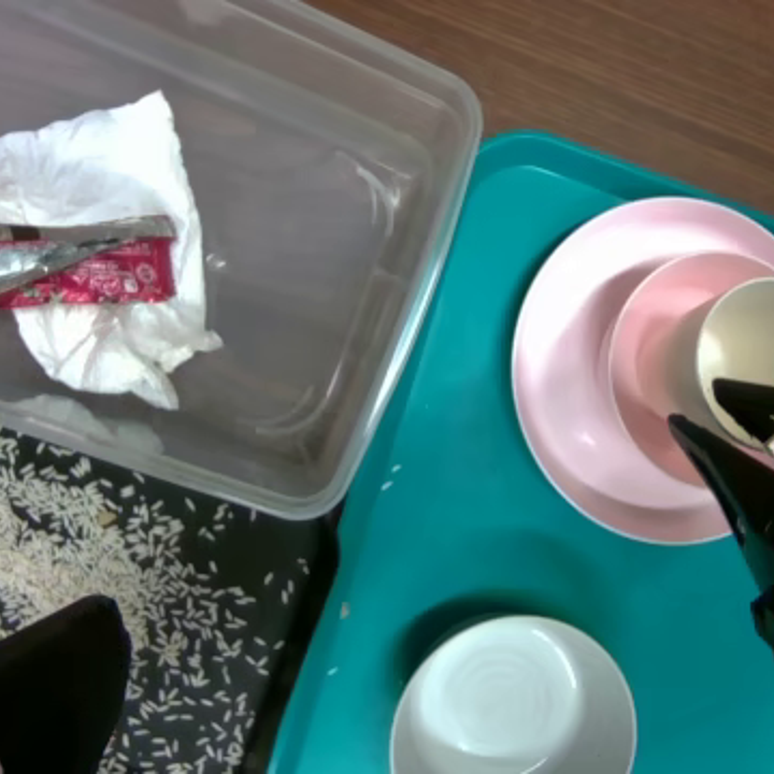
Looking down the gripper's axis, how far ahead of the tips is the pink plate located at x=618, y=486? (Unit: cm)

24.8 centimetres along the approach axis.

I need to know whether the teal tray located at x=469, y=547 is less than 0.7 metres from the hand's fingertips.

yes

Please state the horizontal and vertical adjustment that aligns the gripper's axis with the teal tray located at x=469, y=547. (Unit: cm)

Move the gripper 0.3 centimetres right and 17.0 centimetres down.

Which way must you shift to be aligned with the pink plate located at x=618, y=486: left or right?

Easy: right.

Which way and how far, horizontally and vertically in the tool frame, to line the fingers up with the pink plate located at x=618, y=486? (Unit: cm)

Move 8.3 centimetres right and 14.3 centimetres down.

